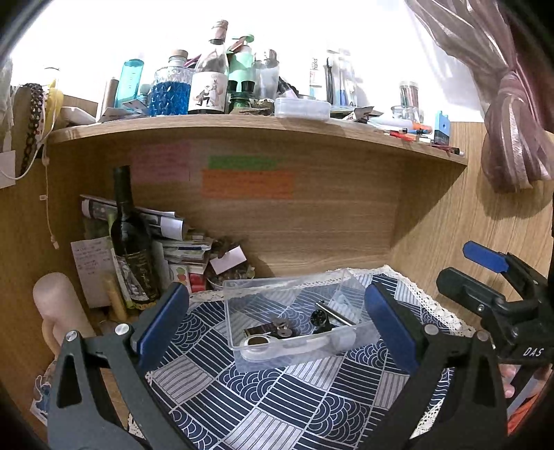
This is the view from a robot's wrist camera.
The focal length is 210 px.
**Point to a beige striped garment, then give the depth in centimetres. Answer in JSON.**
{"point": null, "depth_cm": null}

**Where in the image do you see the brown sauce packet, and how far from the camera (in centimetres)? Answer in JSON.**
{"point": null, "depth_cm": null}

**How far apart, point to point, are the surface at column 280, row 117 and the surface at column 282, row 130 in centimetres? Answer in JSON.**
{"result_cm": 1.9}

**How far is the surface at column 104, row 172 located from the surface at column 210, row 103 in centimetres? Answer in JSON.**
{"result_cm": 35.7}

